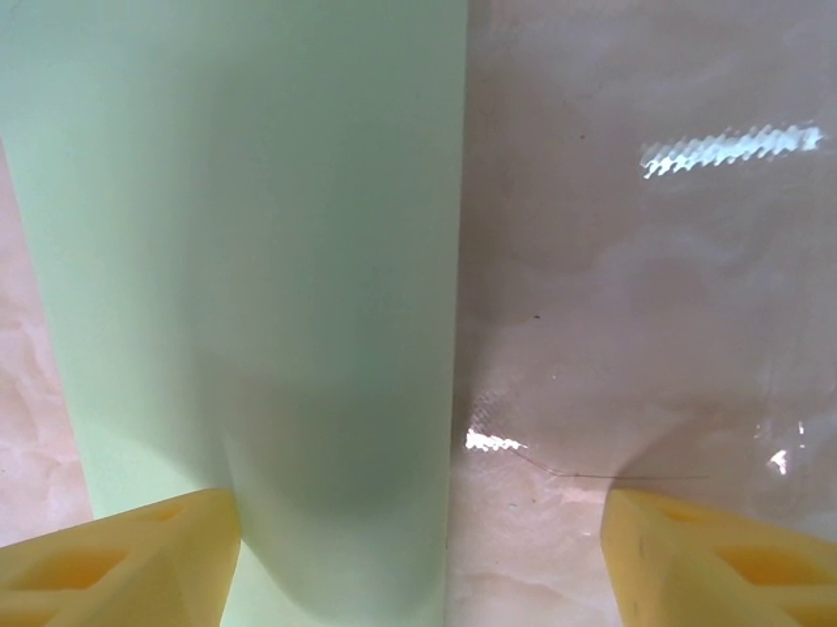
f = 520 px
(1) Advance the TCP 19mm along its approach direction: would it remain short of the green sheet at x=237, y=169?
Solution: nope
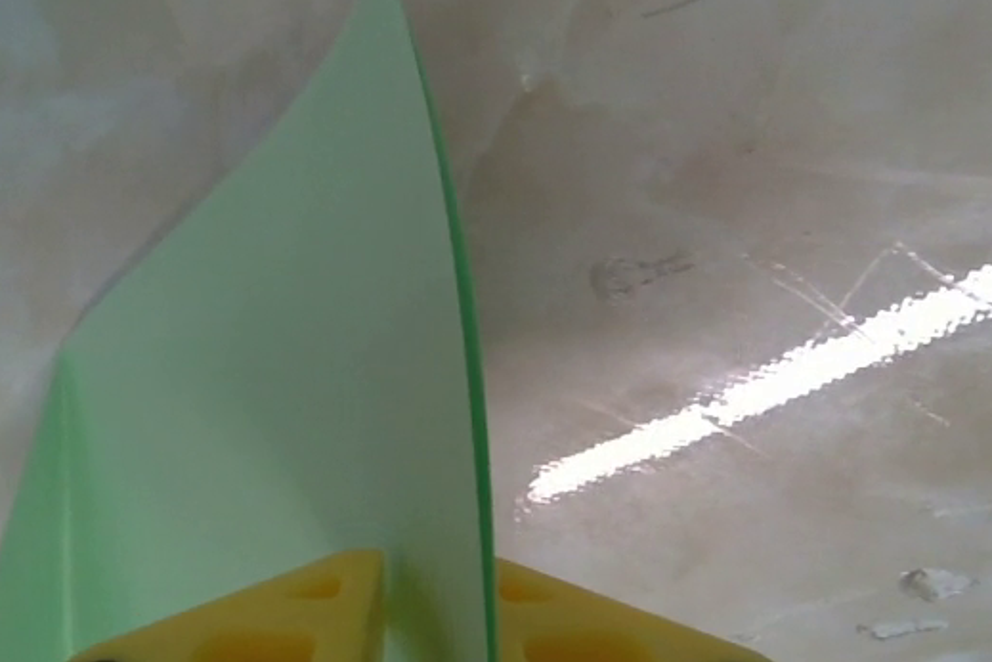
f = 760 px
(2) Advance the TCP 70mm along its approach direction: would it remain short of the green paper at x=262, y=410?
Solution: nope
